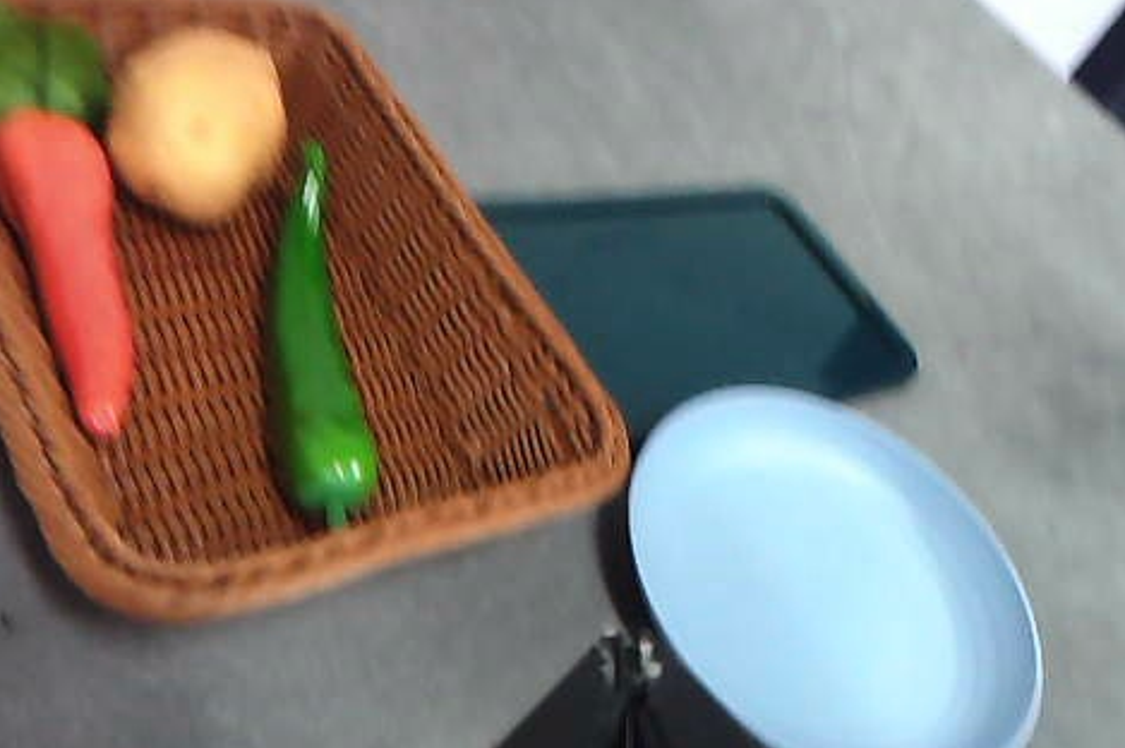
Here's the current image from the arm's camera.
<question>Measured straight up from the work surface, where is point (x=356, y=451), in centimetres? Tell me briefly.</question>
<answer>It's 4.7 centimeters up.</answer>
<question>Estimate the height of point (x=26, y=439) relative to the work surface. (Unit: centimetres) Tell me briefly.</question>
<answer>It's 6.3 centimeters up.</answer>
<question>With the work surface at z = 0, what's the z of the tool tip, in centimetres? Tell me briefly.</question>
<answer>The tips are 23.0 centimeters up.</answer>
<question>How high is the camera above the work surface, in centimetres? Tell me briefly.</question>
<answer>The camera is at 33.7 centimeters.</answer>
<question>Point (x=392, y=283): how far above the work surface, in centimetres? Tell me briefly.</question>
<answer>It's 2.1 centimeters up.</answer>
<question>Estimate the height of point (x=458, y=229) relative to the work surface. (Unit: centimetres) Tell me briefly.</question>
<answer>It's 5.7 centimeters up.</answer>
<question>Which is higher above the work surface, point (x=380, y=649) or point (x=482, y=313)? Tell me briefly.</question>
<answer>Point (x=482, y=313) is higher.</answer>
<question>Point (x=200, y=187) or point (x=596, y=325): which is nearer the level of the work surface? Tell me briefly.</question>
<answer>Point (x=596, y=325) is lower.</answer>
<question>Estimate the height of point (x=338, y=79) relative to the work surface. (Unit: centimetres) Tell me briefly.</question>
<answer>Its height is 5.0 centimeters.</answer>
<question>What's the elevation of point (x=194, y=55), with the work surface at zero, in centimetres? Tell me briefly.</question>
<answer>Its height is 6.8 centimeters.</answer>
